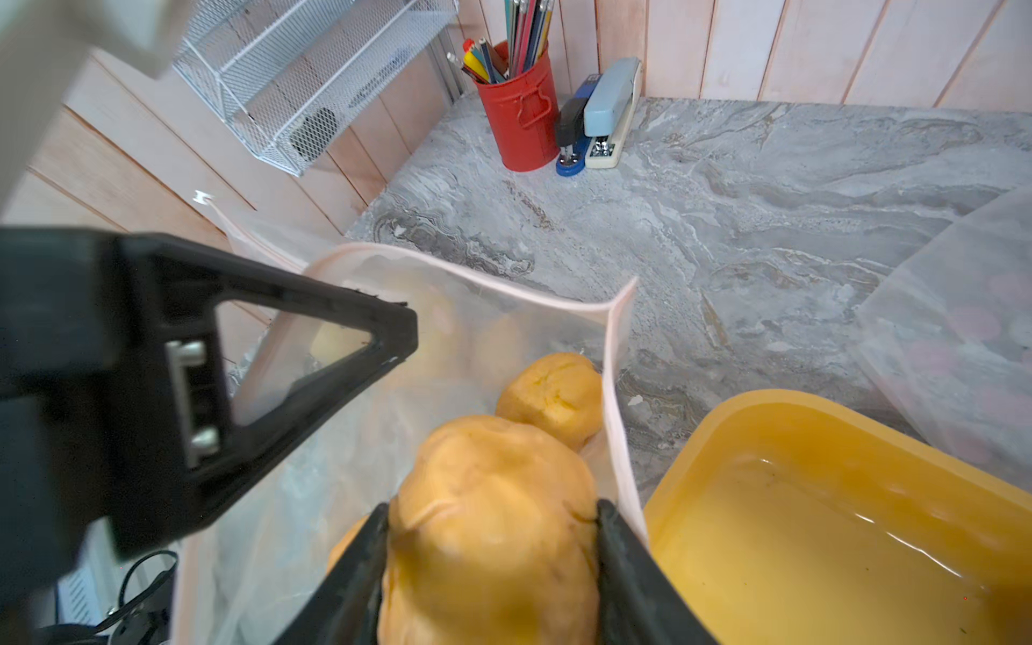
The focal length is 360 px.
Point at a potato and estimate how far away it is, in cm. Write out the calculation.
Pixel: (492, 560)
Opposite edges: (389, 530), (595, 530)
Apparent size = 595 − 389 = 206 px
Actual size ≈ 4.9 cm
Distance from the camera = focal length × actual size / apparent size = 360 × 4.9 / 206 = 8.6 cm
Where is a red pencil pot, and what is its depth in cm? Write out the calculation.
Pixel: (521, 106)
Opposite edges: (515, 77), (545, 164)
Apparent size = √((545 − 515)² + (164 − 77)²) = 92 px
Actual size ≈ 10.9 cm
Distance from the camera = focal length × actual size / apparent size = 360 × 10.9 / 92 = 42.7 cm
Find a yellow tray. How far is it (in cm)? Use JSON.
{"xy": [825, 531], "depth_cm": 22.5}
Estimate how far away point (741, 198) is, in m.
0.37
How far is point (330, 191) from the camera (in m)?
0.59
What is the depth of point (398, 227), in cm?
54.4
